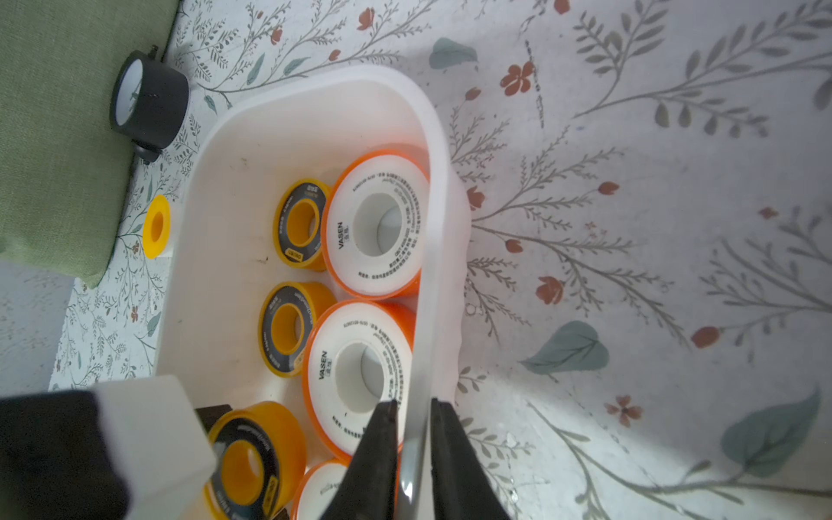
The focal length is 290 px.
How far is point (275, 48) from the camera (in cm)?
26.1
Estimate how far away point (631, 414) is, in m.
0.11
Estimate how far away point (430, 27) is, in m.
0.18
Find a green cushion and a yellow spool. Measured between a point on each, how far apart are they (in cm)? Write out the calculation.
Green cushion: pixel (67, 42), depth ≈ 29.6 cm
Yellow spool: pixel (299, 215), depth ≈ 18.7 cm
Difference across the image ≈ 33.1 cm
Depth difference = 29.6 - 18.7 = 10.9 cm
Distance = √(difference across the image² + depth difference²) = √(33.1² + 10.9²) = 34.8 cm
